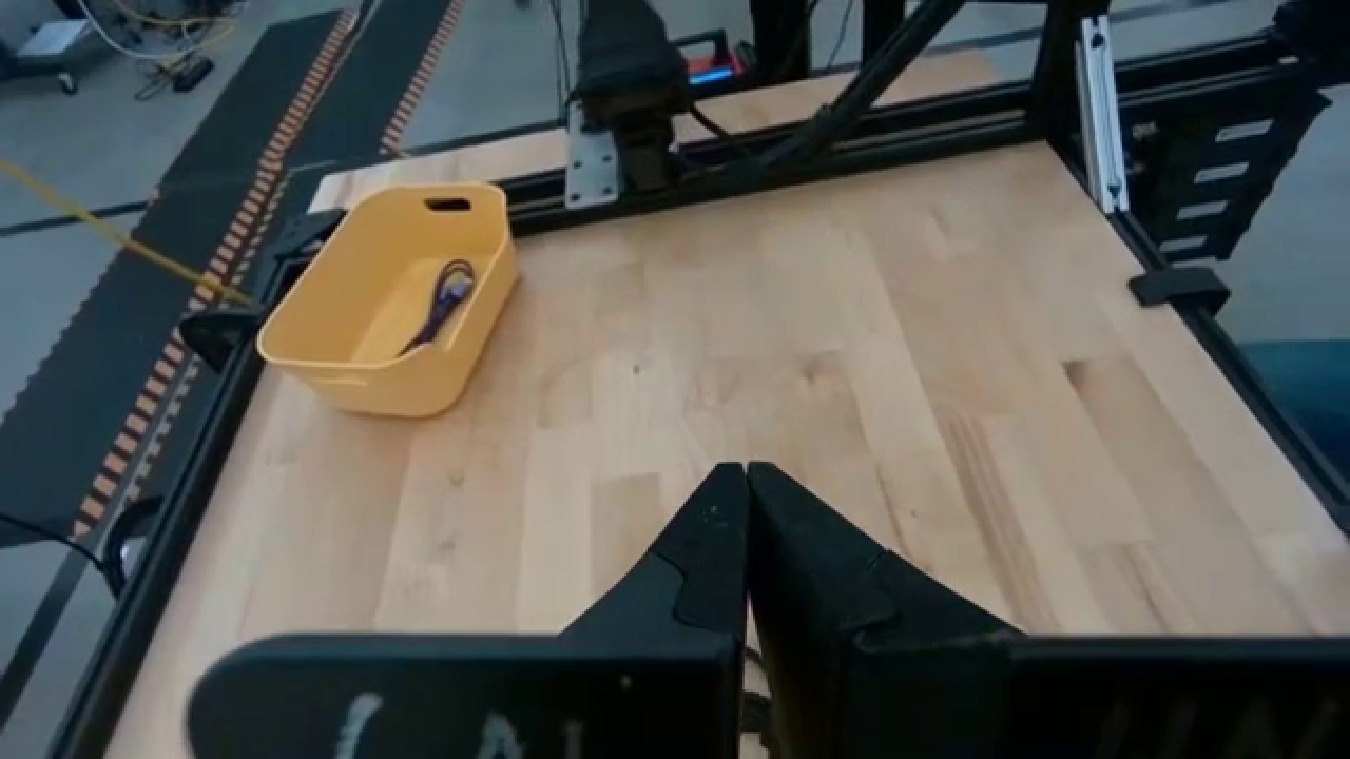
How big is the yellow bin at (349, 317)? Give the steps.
Real size ≈ 21.5 cm
Edge pixels: (332, 404), (479, 183)
Size in pixels = sqrt((479 - 332)^2 + (404 - 183)^2) = 265 px
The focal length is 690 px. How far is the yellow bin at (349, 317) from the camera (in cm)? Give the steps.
Depth = focal length * real size / size in pixels = 690 * 21.5 / 265 = 56.0 cm
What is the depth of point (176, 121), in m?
2.86
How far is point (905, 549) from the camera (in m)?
0.40
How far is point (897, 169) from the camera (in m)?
0.61
